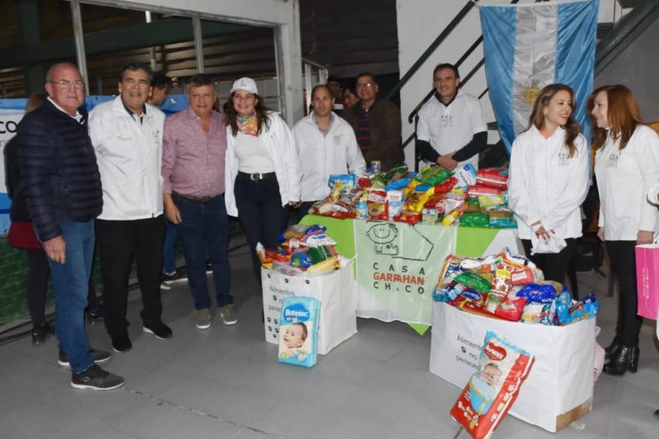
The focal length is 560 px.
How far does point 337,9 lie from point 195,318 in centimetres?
558

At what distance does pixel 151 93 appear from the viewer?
426cm

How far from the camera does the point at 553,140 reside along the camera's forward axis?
112 inches

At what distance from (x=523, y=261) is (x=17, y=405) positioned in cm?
261

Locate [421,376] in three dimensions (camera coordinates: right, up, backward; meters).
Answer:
(0.48, -0.82, -2.93)

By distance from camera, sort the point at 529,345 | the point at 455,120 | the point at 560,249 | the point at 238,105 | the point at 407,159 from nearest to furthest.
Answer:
the point at 529,345
the point at 560,249
the point at 238,105
the point at 455,120
the point at 407,159

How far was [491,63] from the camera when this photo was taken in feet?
15.5

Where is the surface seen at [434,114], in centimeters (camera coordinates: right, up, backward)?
(79, 79, -422)

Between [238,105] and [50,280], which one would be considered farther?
[50,280]

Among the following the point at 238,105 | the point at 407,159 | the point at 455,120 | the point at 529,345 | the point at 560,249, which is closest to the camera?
the point at 529,345

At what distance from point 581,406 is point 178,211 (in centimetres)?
250

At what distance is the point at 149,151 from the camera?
3248 mm

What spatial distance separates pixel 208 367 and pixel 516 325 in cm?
173

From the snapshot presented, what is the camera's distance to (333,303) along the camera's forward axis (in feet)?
10.7

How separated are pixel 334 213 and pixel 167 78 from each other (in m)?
1.95

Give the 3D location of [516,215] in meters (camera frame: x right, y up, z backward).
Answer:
(0.99, 0.02, -2.96)

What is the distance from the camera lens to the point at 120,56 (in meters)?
4.80

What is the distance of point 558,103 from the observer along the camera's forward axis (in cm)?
277

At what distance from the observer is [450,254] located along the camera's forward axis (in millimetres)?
3174

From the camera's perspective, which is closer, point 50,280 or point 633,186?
point 633,186

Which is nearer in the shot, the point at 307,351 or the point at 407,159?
the point at 307,351

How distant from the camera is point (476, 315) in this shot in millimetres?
2543

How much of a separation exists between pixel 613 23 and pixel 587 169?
8.36 feet
